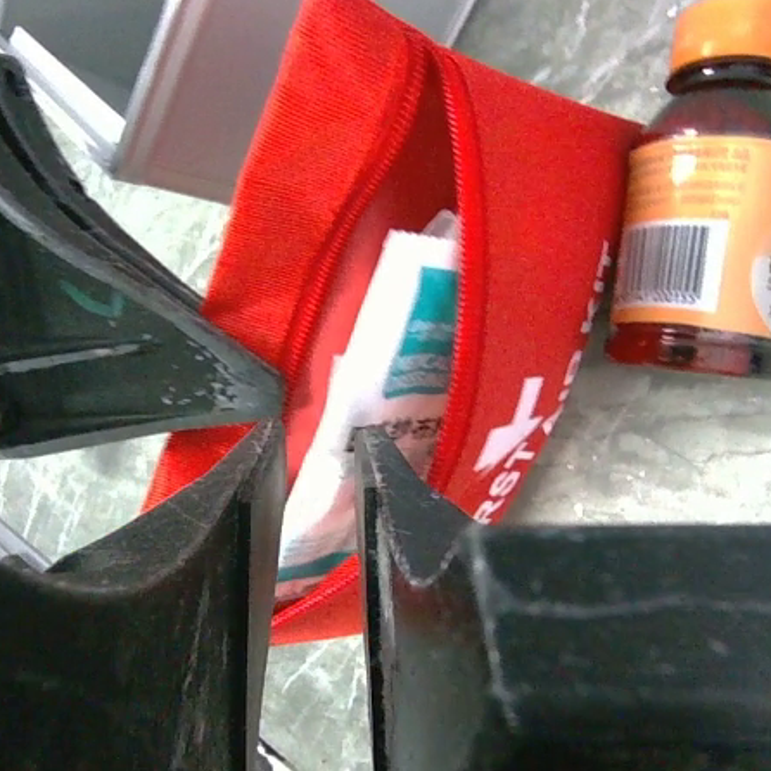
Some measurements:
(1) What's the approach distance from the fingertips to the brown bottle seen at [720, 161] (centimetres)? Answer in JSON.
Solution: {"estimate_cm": 6.2}
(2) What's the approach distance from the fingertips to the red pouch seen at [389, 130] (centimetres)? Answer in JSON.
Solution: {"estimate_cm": 5.0}
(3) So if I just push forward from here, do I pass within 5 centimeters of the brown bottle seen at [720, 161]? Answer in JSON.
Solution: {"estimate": false}
